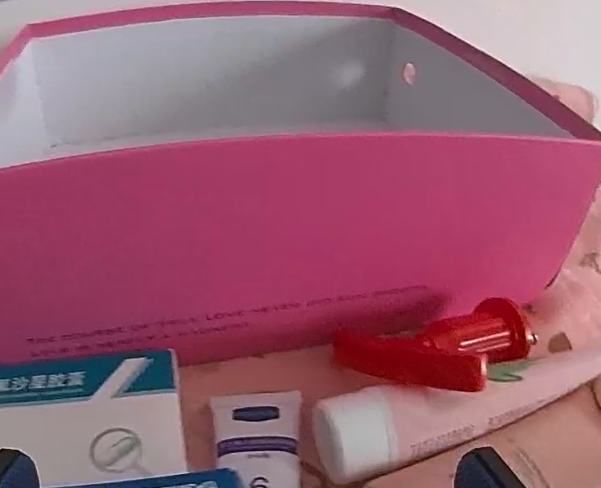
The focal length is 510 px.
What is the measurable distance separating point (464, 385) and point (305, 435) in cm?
6.9

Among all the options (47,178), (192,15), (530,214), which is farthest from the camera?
(192,15)

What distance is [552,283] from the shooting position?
0.277m

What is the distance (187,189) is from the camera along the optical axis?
0.159 m

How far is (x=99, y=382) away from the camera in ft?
0.582

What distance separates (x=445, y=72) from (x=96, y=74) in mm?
252

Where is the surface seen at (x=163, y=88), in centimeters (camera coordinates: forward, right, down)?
(36.4, -10.2, -12.1)

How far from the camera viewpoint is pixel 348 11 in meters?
0.369

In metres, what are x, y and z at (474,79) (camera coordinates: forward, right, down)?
(0.308, 0.115, -0.110)

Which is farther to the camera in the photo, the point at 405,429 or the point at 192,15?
the point at 192,15

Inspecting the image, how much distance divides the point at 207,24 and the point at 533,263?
0.893 feet

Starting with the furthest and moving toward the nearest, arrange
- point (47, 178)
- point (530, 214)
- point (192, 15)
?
point (192, 15)
point (530, 214)
point (47, 178)

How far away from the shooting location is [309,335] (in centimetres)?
22.0

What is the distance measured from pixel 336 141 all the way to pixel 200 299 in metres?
0.079

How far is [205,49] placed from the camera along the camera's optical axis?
0.356m

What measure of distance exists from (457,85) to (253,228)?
22.4cm

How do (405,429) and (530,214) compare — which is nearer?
(405,429)

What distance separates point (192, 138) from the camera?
38.7cm

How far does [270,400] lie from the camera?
193 mm

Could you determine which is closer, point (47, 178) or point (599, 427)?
point (47, 178)

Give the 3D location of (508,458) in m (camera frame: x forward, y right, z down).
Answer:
(0.156, 0.076, 0.073)

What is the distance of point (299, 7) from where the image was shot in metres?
0.358

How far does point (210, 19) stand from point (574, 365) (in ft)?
1.051
